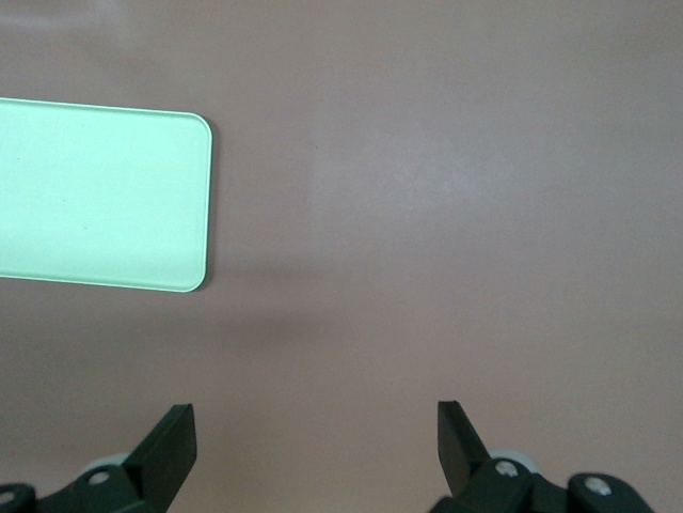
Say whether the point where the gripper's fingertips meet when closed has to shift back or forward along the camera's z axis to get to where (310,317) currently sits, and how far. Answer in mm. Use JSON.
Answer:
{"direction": "forward", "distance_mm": 473}

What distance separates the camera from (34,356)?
0.653 metres

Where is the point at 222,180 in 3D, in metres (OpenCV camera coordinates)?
(-0.182, -0.117, 0.617)

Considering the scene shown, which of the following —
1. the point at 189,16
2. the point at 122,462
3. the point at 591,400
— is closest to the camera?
the point at 122,462

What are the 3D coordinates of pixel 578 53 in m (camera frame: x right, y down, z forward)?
(0.336, -0.292, 0.586)

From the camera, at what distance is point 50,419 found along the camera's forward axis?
66.3cm

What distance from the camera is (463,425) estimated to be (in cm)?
12.7

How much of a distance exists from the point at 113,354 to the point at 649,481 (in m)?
0.874

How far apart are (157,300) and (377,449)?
418mm

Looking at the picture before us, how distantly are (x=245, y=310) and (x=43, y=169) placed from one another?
37.1 cm

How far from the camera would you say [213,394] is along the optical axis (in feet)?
2.142

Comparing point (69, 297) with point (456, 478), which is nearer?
point (456, 478)

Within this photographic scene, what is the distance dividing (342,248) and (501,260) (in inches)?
9.45

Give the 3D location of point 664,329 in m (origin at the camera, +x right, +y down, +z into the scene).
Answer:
(0.490, 0.109, 0.626)

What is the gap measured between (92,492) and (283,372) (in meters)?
0.564

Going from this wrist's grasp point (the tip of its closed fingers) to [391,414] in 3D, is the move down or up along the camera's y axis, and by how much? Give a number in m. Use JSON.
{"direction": "down", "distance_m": 0.186}

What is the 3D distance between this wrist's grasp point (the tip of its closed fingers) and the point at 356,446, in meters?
0.549

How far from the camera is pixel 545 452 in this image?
65.1 centimetres

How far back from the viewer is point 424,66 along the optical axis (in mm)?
593

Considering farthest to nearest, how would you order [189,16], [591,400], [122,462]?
[591,400]
[189,16]
[122,462]

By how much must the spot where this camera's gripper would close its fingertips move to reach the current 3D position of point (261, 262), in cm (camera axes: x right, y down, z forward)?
(-11.4, -5.3, 46.5)

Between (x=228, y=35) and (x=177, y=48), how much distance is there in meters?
0.078

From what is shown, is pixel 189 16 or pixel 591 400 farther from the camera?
pixel 591 400

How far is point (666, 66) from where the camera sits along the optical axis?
1.918 feet

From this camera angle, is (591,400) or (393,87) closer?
(393,87)

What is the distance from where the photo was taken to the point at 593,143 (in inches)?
23.57

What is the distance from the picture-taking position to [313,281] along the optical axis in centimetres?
63.0
